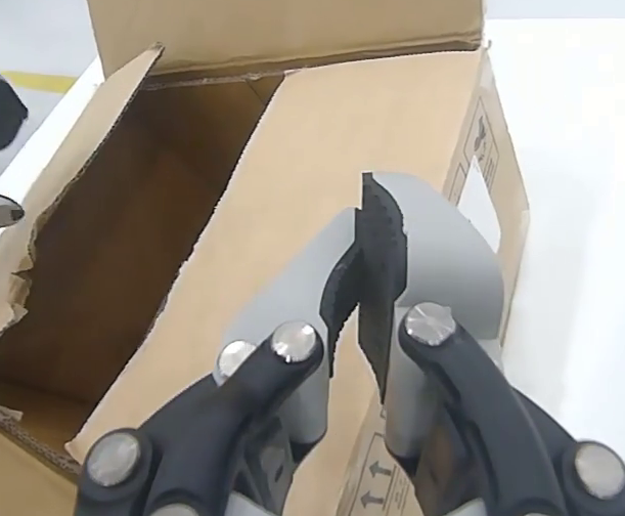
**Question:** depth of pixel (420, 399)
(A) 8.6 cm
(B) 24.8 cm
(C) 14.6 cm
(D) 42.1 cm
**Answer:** (A) 8.6 cm

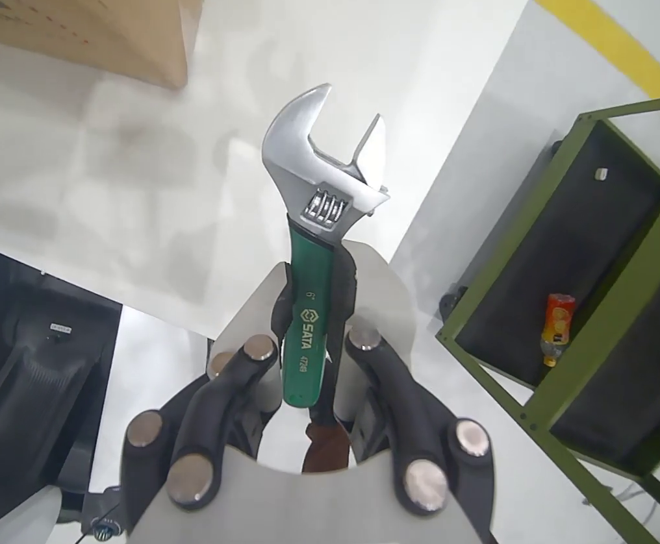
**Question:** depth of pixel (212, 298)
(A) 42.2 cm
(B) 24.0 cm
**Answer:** (B) 24.0 cm

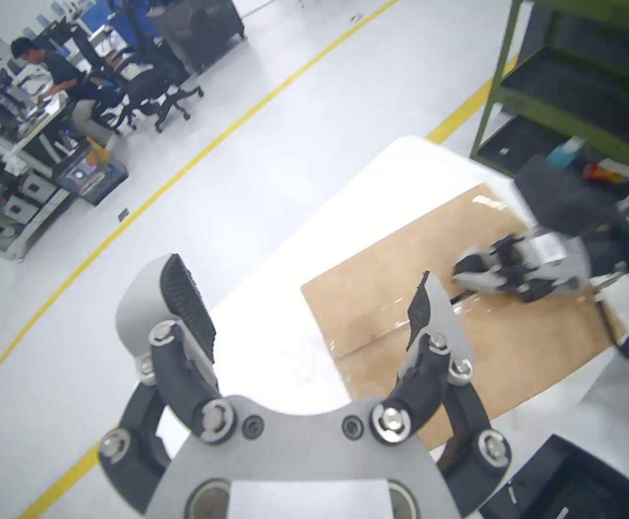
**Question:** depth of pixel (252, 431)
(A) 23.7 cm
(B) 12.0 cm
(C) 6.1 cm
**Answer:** (C) 6.1 cm

